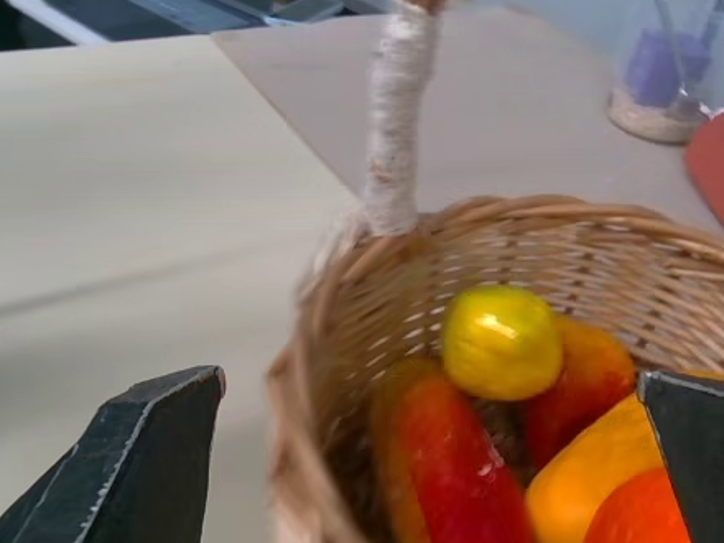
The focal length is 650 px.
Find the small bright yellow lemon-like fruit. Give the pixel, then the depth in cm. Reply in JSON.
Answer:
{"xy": [504, 341], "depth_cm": 24.6}

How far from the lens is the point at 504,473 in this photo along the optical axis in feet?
0.744

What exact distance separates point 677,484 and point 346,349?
154 mm

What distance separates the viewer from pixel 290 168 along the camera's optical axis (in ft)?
1.608

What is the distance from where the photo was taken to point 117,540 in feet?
0.206

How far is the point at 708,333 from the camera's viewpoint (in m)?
0.268

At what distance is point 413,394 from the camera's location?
24.8cm

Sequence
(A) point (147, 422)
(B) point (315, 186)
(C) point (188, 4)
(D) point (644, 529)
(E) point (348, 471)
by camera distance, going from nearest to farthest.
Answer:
(A) point (147, 422) < (D) point (644, 529) < (E) point (348, 471) < (B) point (315, 186) < (C) point (188, 4)

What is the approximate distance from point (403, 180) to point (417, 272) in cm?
4.5

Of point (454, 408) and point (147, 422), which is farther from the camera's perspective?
point (454, 408)

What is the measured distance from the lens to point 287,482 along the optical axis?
6.61 inches

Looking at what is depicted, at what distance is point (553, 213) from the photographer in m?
0.268

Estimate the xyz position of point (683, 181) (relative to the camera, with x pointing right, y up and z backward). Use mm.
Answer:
(273, 76, -547)

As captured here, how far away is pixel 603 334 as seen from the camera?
290 millimetres

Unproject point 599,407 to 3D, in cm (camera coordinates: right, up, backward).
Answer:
(10.2, -5.8, -27.1)

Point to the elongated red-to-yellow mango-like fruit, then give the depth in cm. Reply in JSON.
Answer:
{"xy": [443, 482], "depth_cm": 21.2}

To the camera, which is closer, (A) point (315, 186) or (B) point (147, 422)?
(B) point (147, 422)

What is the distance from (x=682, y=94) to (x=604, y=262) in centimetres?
38.4

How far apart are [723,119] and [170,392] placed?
0.571 meters
